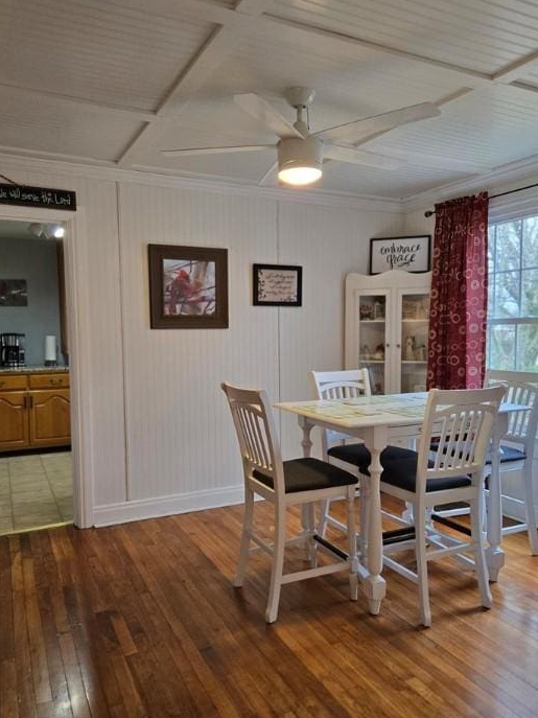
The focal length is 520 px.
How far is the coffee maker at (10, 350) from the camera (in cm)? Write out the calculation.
Edge pixels: (12, 332), (12, 368)
Actual size ≈ 40.5 cm
Size in the image = 368 − 332 = 36 px
Distance from the camera = focal length × actual size ÷ size in the image = 520 × 40.5 ÷ 36 = 585.0 cm
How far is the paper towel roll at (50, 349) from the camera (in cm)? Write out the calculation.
Edge pixels: (50, 335), (50, 362)
Actual size ≈ 31.4 cm
Size in the image = 362 − 335 = 27 px
Distance from the camera = focal length × actual size ÷ size in the image = 520 × 31.4 ÷ 27 = 604.7 cm
